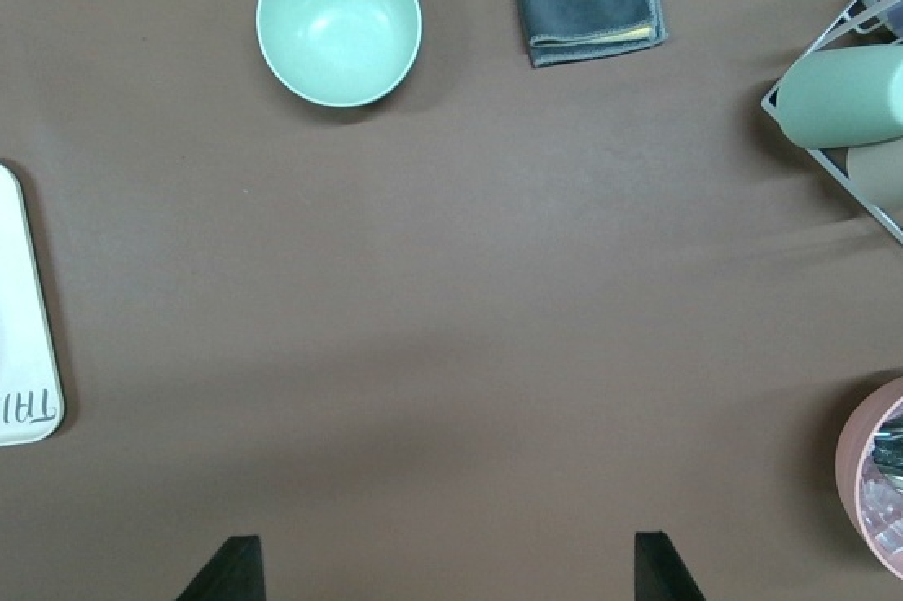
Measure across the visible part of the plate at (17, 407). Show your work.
True span ≈ 24.8 cm
Edges: (15, 178), (15, 443)
Apparent span = 443 - 178 = 265 px
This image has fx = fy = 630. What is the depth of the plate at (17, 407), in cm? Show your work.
Distance from the camera = focal length × true span / apparent span = 630 × 24.8 / 265 = 59.0 cm
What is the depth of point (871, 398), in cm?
56.3
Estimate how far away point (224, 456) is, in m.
0.60
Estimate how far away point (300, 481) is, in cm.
60.6
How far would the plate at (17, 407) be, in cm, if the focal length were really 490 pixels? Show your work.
Distance from the camera = focal length × true span / apparent span = 490 × 24.8 / 265 = 45.9 cm
